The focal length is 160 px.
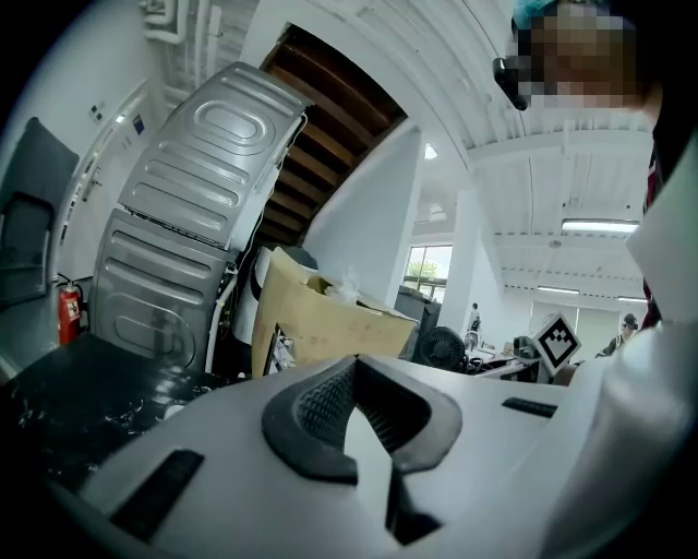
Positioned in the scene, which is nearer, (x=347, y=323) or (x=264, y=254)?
(x=347, y=323)

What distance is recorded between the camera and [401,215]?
104.1 cm

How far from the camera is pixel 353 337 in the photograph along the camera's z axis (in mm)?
518

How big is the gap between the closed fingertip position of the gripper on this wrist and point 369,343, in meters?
0.487

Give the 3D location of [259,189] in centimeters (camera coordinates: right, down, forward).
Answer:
(-40.8, -39.2, 62.4)

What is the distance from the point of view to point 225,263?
497 millimetres

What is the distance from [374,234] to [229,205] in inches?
37.02

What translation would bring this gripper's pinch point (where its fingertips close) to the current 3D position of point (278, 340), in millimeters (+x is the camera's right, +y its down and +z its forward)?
(-172, 88, 232)

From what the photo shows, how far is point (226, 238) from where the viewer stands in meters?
0.493

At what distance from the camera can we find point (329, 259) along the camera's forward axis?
1.599 metres

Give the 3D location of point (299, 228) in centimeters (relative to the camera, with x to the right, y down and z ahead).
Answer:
(-69.1, -65.4, 209.7)

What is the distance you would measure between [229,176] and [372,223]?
100.5 centimetres

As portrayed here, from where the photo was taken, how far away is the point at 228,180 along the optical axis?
1.504ft

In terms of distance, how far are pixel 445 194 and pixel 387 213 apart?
1500mm

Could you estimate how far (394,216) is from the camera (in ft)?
3.585

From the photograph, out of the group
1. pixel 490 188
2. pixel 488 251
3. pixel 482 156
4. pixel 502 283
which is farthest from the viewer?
pixel 502 283

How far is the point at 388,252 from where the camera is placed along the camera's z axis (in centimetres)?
103.5

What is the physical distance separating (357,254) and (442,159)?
1323 mm

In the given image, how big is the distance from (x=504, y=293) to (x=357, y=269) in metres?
5.706

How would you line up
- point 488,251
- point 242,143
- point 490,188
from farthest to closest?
point 488,251
point 490,188
point 242,143

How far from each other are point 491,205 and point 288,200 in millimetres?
2832

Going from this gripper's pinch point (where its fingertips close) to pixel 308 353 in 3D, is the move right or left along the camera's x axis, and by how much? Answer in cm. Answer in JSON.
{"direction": "left", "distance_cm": 13.4}

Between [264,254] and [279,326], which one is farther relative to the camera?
[264,254]

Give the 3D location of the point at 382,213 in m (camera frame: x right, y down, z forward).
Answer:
(0.239, -0.492, 1.203)

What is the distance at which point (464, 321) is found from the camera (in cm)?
128.0

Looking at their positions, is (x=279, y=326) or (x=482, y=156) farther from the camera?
(x=482, y=156)

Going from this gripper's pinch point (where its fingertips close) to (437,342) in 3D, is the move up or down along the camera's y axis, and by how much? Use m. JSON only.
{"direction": "down", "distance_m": 0.049}
